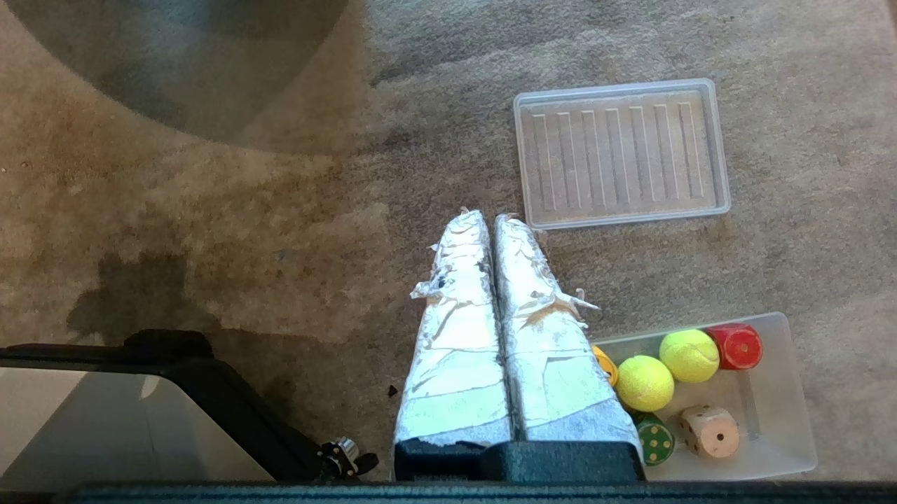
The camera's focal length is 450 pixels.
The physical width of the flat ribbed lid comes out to 0.184 m.
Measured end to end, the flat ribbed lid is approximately 0.280 m.
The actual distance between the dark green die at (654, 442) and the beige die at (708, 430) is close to 0.068 m.
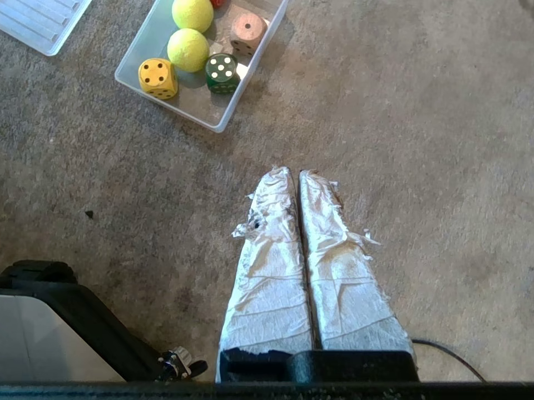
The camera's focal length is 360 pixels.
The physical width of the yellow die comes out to 0.057 m.
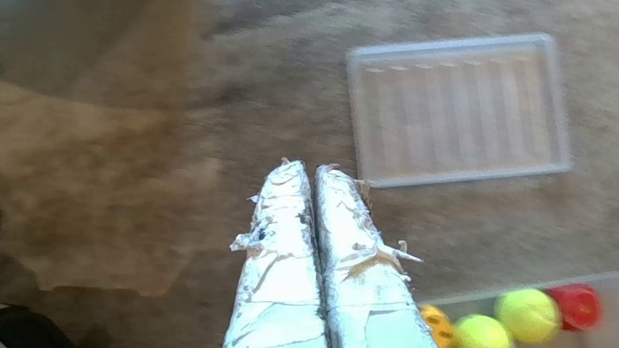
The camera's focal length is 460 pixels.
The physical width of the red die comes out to 0.052 m.
